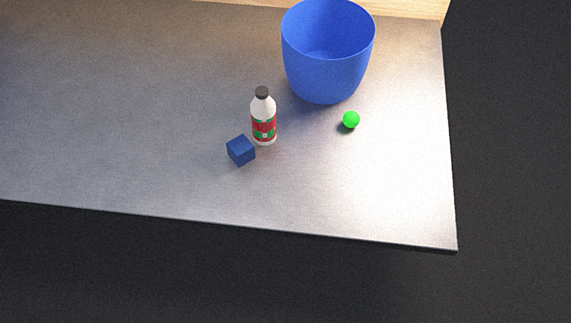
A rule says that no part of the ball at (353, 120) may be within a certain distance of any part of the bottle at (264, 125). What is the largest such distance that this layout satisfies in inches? 6.5 inches
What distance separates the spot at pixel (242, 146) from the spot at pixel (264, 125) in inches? 2.8 inches
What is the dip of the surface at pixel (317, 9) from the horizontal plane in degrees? 89 deg
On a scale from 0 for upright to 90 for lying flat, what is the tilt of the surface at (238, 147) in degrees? 90 deg
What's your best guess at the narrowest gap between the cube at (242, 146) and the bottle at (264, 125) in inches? 1.0 inches
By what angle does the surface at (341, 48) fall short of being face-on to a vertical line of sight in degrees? 77 deg
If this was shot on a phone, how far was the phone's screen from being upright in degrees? 56 deg
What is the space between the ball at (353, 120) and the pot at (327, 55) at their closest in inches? 1.9 inches
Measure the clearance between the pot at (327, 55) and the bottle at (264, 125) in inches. 4.3 inches
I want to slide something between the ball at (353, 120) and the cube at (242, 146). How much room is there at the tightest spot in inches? 9.2 inches
